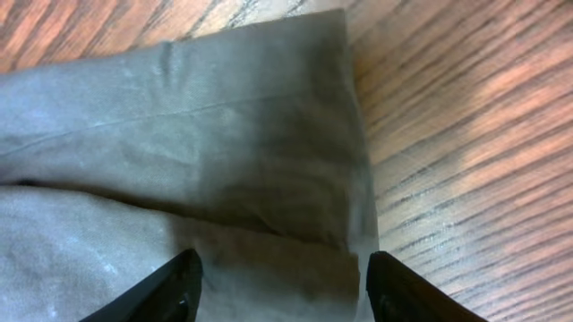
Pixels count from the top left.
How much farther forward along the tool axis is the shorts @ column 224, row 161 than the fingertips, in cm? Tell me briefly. Approximately 2.5 cm.
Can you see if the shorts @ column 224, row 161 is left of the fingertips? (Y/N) Y.
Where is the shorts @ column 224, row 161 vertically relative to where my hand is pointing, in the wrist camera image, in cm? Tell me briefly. Just 2.6 cm up.
